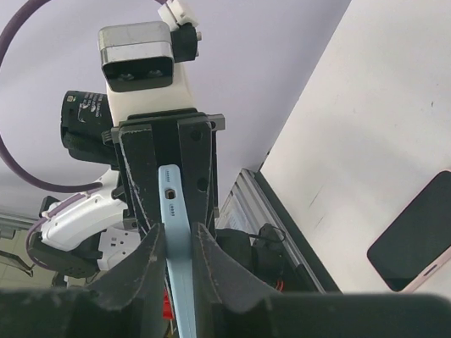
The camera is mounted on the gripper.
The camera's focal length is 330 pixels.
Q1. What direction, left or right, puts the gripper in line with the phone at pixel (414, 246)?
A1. Right.

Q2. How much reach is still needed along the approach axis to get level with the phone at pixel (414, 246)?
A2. Approx. 11.1 centimetres.

